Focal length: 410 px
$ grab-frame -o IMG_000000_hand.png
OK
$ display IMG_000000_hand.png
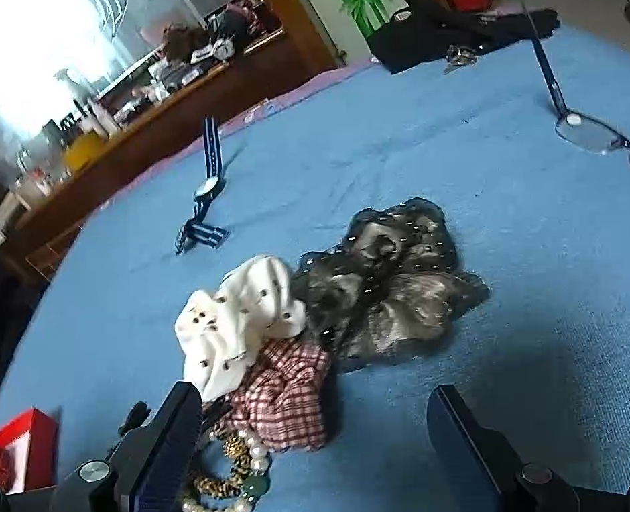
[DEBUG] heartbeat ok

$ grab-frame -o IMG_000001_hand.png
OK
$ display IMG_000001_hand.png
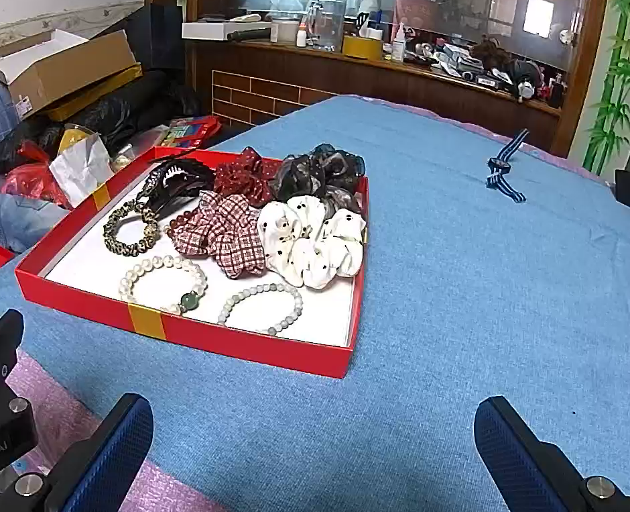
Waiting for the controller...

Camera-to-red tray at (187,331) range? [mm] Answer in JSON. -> {"estimate_mm": 258}
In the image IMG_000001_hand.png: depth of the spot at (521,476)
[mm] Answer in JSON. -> {"estimate_mm": 76}
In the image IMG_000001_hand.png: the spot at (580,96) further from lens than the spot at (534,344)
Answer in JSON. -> {"estimate": true}
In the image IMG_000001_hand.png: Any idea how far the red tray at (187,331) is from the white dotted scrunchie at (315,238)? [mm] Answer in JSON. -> {"estimate_mm": 131}
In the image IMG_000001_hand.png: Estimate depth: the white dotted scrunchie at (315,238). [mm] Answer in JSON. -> {"estimate_mm": 336}
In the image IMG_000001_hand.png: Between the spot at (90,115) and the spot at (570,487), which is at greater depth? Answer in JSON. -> {"estimate": "spot at (90,115)"}
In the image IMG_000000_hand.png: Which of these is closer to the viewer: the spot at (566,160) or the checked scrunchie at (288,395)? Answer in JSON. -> {"estimate": "checked scrunchie at (288,395)"}
